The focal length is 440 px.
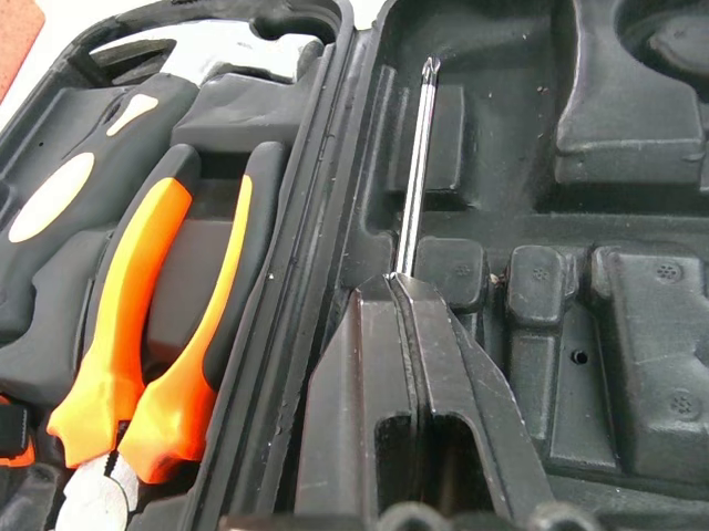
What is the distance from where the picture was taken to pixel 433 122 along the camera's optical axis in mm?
142

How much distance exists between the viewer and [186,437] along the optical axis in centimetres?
10.4

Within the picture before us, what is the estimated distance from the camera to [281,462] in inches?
3.62

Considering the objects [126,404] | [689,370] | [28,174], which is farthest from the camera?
[28,174]

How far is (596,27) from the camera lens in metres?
0.133

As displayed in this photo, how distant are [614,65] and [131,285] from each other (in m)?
0.154

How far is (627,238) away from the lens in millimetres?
118

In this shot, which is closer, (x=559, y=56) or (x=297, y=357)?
(x=297, y=357)

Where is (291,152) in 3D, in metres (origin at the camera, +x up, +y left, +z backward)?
(0.037, 0.021, -0.140)

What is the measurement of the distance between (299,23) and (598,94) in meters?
0.116

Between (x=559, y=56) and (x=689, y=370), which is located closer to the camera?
(x=689, y=370)

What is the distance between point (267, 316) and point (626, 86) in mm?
117

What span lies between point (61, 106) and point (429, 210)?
164 millimetres

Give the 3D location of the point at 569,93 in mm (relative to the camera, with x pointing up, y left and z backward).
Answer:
(50, -61, -124)

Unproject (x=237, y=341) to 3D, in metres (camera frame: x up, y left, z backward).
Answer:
(-0.018, 0.029, -0.105)

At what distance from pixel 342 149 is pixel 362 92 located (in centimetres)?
2.3

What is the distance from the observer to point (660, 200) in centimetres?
11.5

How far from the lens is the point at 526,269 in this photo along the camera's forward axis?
0.338ft

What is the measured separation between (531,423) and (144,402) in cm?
9.1

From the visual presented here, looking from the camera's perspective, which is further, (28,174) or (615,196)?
(28,174)

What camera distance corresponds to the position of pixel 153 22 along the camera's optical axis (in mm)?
192

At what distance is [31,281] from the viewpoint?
0.137 metres

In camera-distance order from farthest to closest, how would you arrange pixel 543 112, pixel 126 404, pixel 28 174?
pixel 28 174
pixel 543 112
pixel 126 404
